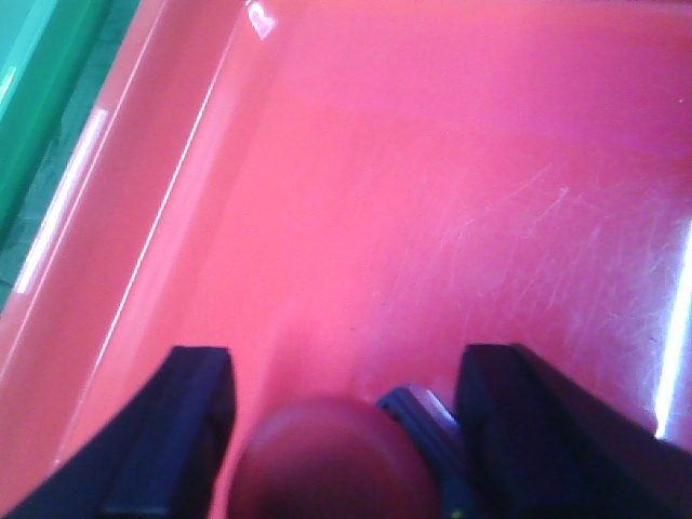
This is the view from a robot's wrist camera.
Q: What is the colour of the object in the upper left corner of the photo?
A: The object in the upper left corner is green.
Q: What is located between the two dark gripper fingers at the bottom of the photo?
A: A rounded reddish object and a dark blue item
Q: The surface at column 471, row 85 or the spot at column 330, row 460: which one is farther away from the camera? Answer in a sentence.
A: The more distant is the surface at column 471, row 85.
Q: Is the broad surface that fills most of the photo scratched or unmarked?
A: The surface is scratched, with fine marks visible on its right side.
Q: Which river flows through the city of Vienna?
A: The Danube
